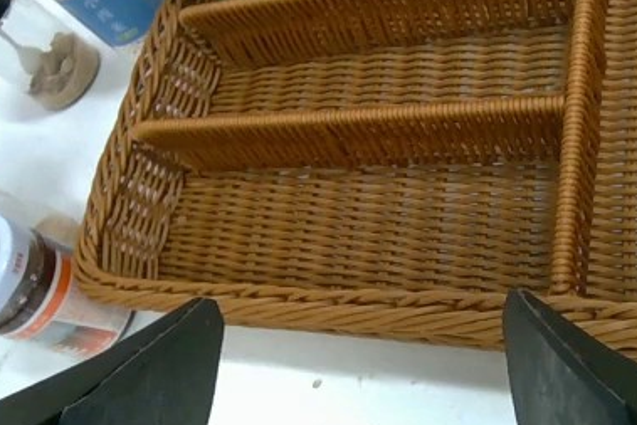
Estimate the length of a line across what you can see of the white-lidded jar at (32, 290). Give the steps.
Physical size ≈ 5.5 cm
Opposite edges: (18, 339), (48, 241)
Size in pixels = √((48 − 18)² + (339 − 241)²) = 102 px
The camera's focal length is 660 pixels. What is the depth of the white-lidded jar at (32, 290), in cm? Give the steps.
Distance = focal length × physical size ÷ size in pixels = 660 × 5.5 ÷ 102 = 35.6 cm
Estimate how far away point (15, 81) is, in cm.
51.0
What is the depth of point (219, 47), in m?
0.438
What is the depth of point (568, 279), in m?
0.249
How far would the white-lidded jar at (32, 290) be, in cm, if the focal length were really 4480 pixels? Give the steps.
Distance = focal length × physical size ÷ size in pixels = 4480 × 5.5 ÷ 102 = 241.6 cm
